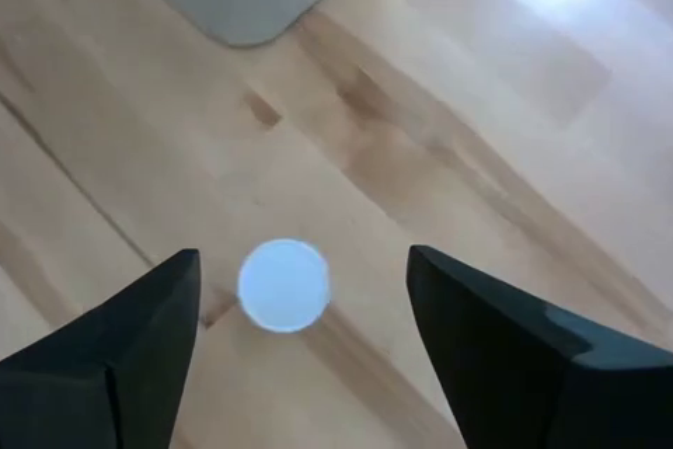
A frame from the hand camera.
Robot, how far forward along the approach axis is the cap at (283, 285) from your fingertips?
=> 0.6 in
